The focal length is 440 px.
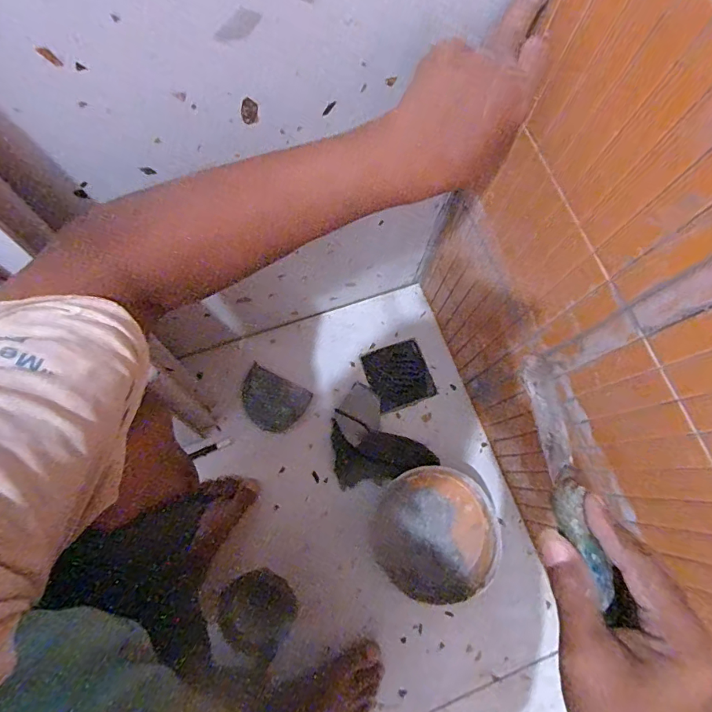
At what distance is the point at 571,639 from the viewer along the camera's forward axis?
0.24 m

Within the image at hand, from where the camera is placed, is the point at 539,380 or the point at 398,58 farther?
the point at 398,58

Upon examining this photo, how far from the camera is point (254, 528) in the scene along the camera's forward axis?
0.70 m

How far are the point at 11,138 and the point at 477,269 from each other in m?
0.50

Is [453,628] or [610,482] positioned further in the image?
[453,628]

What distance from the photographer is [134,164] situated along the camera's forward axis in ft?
1.13

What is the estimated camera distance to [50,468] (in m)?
0.20

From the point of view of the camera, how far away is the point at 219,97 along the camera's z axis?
1.047 ft

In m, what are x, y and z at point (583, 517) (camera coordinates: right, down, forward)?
(0.142, 0.101, 0.273)

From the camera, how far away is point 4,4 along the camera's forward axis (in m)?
0.22

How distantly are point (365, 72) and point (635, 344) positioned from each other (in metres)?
0.31

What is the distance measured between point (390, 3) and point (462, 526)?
67.1 cm

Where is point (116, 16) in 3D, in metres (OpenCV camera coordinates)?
(-0.134, -0.190, 0.246)

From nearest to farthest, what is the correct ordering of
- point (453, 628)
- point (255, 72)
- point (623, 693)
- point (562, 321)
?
1. point (623, 693)
2. point (255, 72)
3. point (562, 321)
4. point (453, 628)

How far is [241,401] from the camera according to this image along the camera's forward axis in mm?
751

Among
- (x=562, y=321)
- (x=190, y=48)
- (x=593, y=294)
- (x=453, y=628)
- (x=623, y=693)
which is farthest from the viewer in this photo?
(x=453, y=628)

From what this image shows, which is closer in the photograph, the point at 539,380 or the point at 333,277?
the point at 539,380

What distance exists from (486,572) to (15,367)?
2.253ft

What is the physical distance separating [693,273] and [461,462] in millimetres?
519

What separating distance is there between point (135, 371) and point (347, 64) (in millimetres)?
270

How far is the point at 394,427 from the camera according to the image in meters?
0.76

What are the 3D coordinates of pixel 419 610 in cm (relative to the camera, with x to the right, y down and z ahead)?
(9.8, 39.6, 68.1)

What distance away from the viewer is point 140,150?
336 mm
